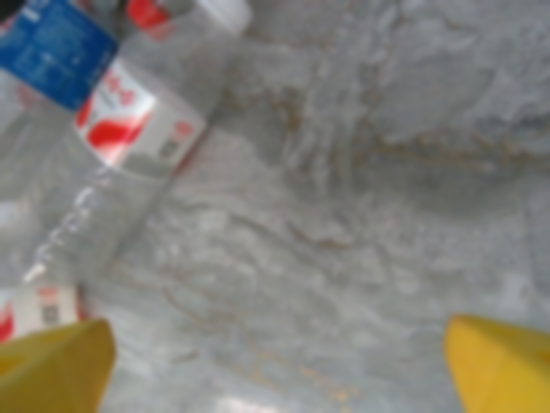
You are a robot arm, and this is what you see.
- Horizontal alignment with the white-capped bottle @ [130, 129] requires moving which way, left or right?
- Left
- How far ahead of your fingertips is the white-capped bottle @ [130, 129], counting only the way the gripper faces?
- 11.9 cm
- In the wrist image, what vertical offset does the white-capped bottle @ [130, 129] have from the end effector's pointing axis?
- Up by 3.1 cm
